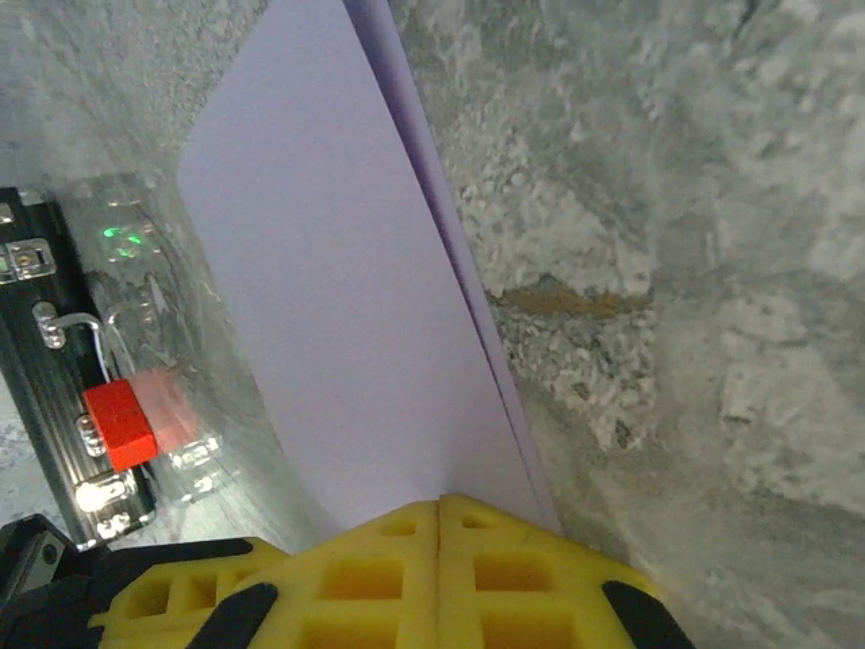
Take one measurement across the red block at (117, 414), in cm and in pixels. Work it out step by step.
Actual size ≈ 6.6 cm
Edges: (104, 383), (139, 463)
Size in pixels = √((139 - 104)² + (463 - 383)²) = 87 px
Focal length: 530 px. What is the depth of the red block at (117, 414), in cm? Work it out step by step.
Depth = focal length · actual size / size in pixels = 530 · 6.6 / 87 = 40.2 cm
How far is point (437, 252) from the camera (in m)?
0.08
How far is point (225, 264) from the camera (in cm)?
14.9
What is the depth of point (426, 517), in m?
0.08
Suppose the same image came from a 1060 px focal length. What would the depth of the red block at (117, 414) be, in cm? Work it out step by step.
Depth = focal length · actual size / size in pixels = 1060 · 6.6 / 87 = 80.4 cm
